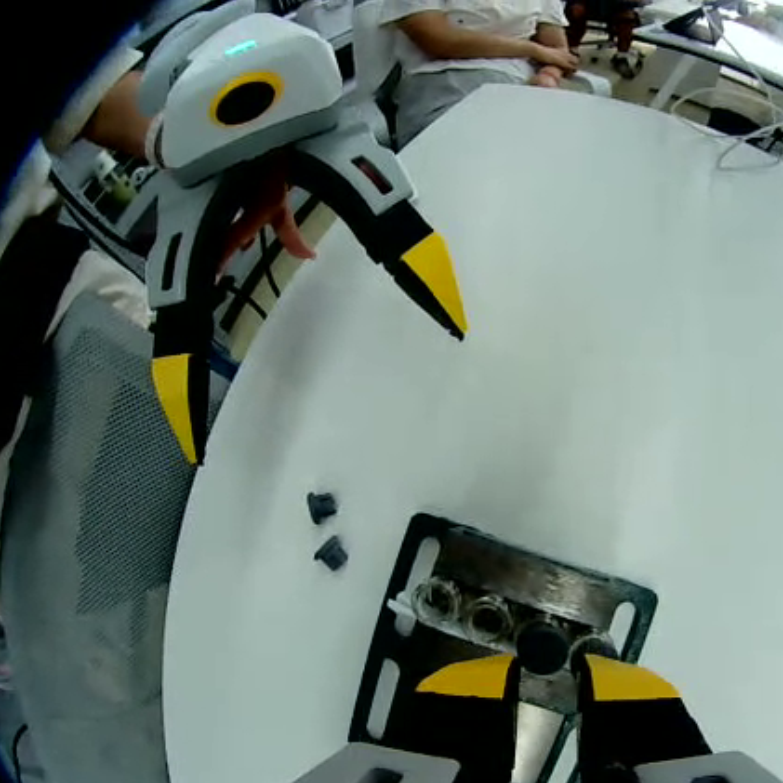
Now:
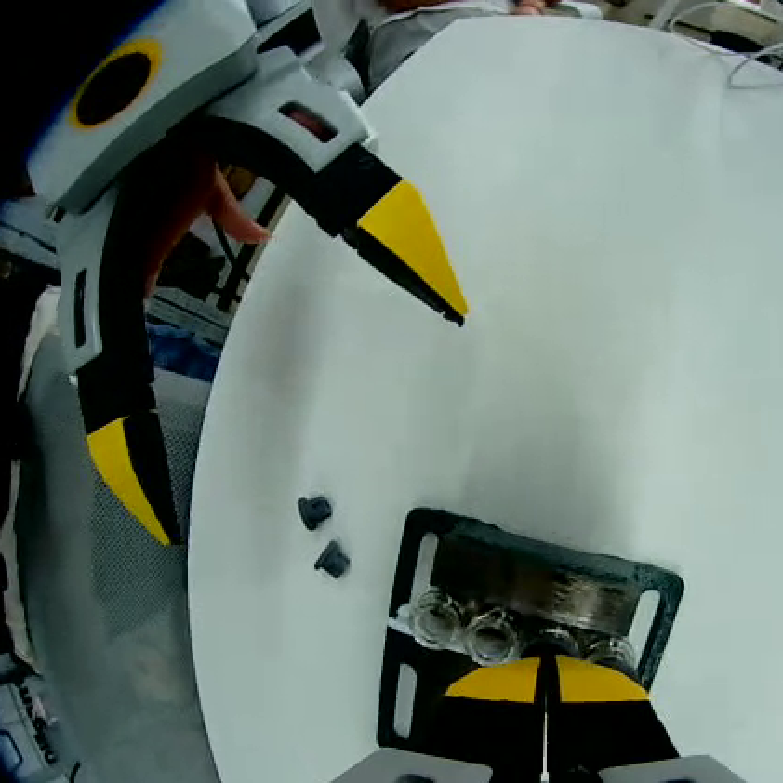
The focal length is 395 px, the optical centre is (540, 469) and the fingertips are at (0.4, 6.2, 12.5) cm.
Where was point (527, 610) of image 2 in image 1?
[519, 599]
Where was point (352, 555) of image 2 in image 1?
[351, 550]
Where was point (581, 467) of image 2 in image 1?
[569, 484]
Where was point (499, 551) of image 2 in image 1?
[496, 545]
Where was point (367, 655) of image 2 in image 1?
[351, 647]
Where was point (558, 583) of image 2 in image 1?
[549, 575]
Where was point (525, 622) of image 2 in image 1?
[517, 609]
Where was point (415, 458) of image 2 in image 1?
[414, 462]
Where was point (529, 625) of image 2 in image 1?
[521, 613]
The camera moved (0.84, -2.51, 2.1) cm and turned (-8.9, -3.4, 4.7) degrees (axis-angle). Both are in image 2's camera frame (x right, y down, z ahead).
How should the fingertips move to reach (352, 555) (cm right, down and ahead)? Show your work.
In image 1: (351, 550)
Lens distortion: noticeable, but triangulation still works here
Without the rotation = (351, 550) rotated by (8.9, 3.4, -4.7) degrees = (387, 500)
Shift in y = 500 - 555 = -55 px
Pixels from centre = 500 - 469 = 31 px
Depth = (focal length * move down - pixels from centre * move ahead) / shift = (395 * (-2.51) - 31 * 2.1) / (-55) = (-991.45 - 65.1) / (-55) = -1056.55 / (-55) = 19.2 cm
Right of the camera ~ -10.1 cm
Down from the camera ~ 4.6 cm
From the fingertips = (right, down, depth) - fingertips = (-10.1, 4.6, 19.2) - (0.4, 6.2, 12.5) = (-10.5, -1.6, 6.7) cm
If I closed now, would that point be between the fingertips? no
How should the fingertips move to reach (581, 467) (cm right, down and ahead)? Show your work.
In image 1: (569, 484)
Lens distortion: small
Without the rotation = (569, 484) rotated by (8.9, 3.4, -4.7) degrees = (592, 419)
Shift in y = 419 - 467 = -48 px
Pixels from centre = 419 - 469 = -50 px
Depth = (focal length * move down - pixels from centre * move ahead) / shift = (395 * (-2.51) - (-50) * 2.1) / (-48) = (-991.45 - (-105)) / (-48) = -886.45 / (-48) = 18.5 cm
Right of the camera = (x - centre x) * depth / focal length = (581 - 540) * 18.5 / 395 = 1.9 cm
Down from the camera = (y - centre y) * depth / focal length = (467 - 469) * 18.5 / 395 = -0.1 cm
From the fingertips = (right, down, depth) - fingertips = (1.9, -0.1, 18.5) - (0.4, 6.2, 12.5) = (1.5, -6.3, 6.0) cm
If I closed now, would that point be between the fingertips? no
